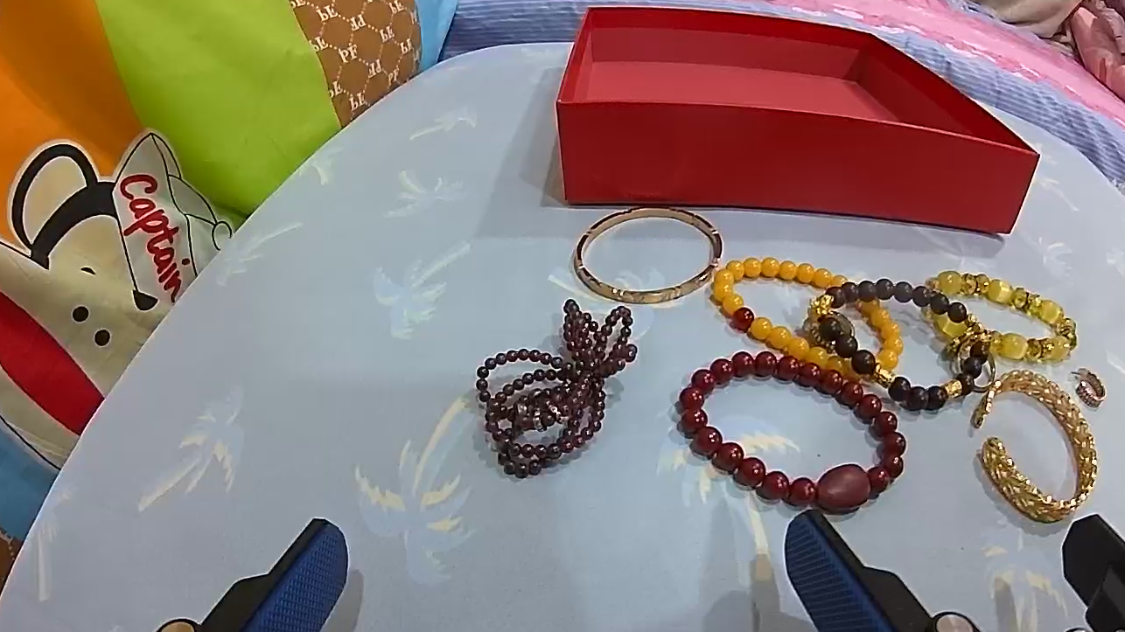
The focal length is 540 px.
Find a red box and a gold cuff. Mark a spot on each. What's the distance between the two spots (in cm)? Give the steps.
Red box: at (674, 106), depth: about 19.2 cm
Gold cuff: at (636, 212), depth: about 22.6 cm
Gap in the image plane: about 3.8 cm
Depth gap = 22.6 - 19.2 = 3.4 cm
Total distance = sqrt(gap in the image plane^2 + depth gap^2) = sqrt(3.8^2 + 3.4^2) = 5.1 cm
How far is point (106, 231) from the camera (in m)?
0.21
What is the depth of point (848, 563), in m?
0.08
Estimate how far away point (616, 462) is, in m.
0.15
